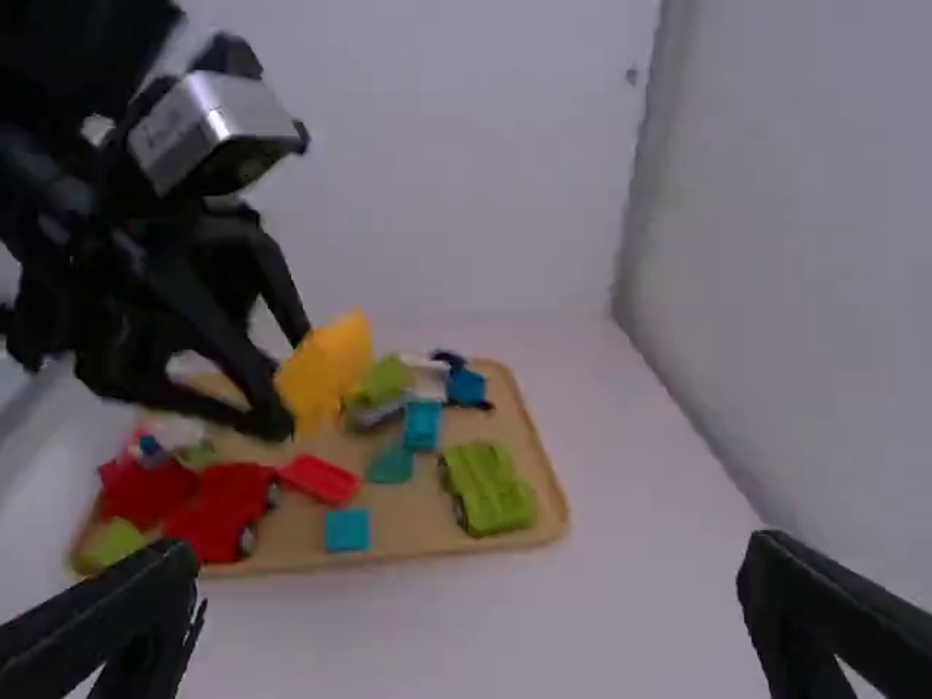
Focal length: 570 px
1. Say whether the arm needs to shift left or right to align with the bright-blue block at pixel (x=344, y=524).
left
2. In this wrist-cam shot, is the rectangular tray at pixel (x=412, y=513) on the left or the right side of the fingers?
left
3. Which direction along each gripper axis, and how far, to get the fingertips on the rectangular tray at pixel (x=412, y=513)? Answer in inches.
left 1.9, down 9.7, forward 11.6
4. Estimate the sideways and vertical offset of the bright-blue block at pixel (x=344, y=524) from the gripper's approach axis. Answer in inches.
left 3.7, down 8.9
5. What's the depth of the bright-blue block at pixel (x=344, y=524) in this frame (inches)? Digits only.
16.8
